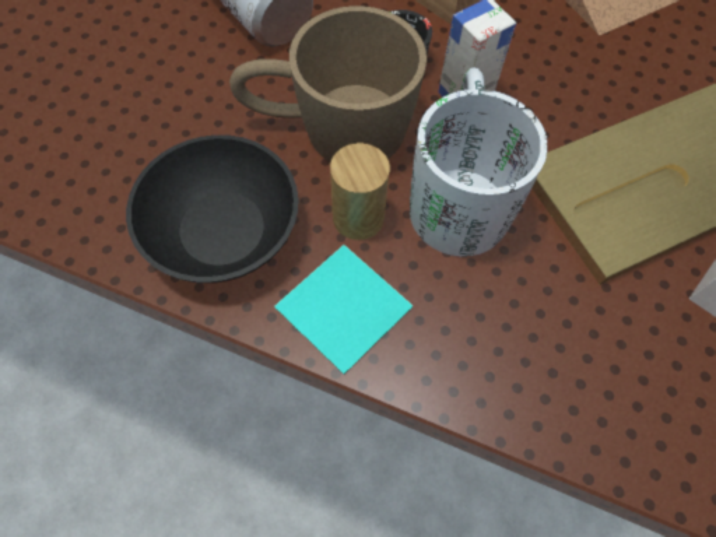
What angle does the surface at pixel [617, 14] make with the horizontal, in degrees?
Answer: 24
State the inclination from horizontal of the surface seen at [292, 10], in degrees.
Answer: 90
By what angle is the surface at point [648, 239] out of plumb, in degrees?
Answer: 90
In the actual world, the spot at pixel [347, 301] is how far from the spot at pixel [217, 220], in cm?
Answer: 10
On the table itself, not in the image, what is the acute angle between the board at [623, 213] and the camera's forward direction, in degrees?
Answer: 63
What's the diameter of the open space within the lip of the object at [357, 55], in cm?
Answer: 7
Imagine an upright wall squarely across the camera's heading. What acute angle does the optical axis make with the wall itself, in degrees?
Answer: 26
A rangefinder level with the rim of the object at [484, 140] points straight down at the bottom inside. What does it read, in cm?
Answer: 7
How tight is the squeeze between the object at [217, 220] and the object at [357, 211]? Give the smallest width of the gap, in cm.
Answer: 2
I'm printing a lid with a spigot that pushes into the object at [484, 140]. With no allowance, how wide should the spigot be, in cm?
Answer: 6
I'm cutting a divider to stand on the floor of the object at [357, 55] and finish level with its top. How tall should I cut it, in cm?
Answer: 6
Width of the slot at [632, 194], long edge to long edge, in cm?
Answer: 2
